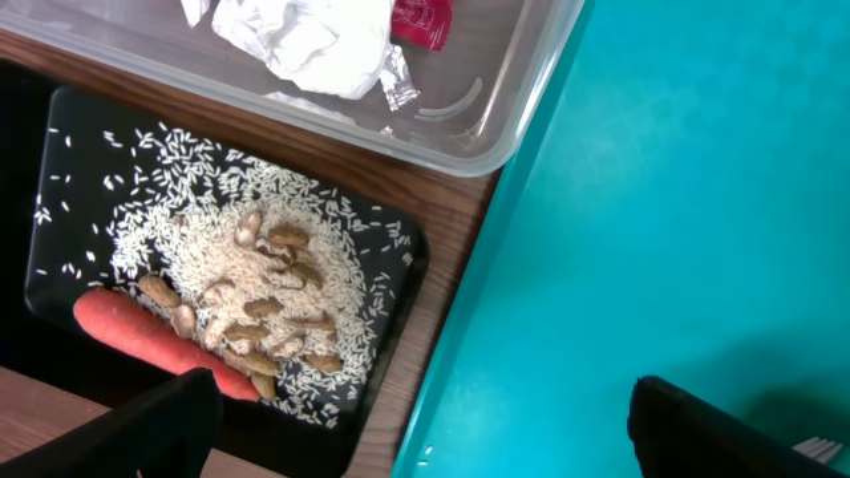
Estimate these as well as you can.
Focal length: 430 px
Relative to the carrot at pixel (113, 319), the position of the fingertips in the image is lower.
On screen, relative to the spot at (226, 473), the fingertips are higher.
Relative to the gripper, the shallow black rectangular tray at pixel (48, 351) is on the left.
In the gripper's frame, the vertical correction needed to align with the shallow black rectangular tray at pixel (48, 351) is 129 mm down.
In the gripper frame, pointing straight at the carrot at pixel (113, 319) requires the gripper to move down.
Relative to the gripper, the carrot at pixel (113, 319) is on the left.
